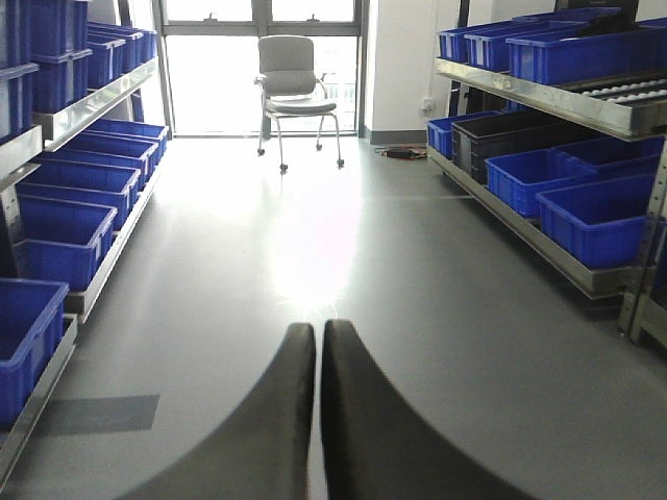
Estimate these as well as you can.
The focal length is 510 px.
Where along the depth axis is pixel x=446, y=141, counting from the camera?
3.091 m
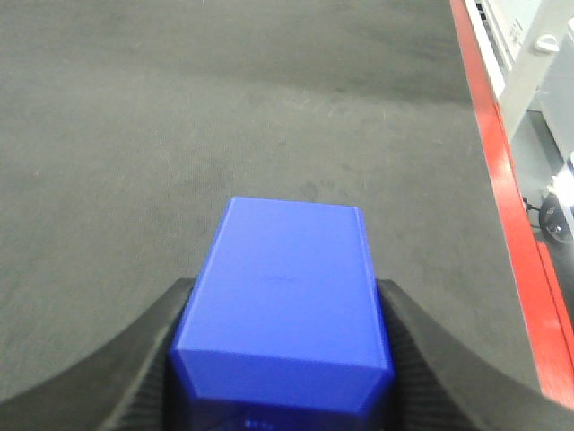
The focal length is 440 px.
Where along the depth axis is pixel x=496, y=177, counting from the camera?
0.492 m
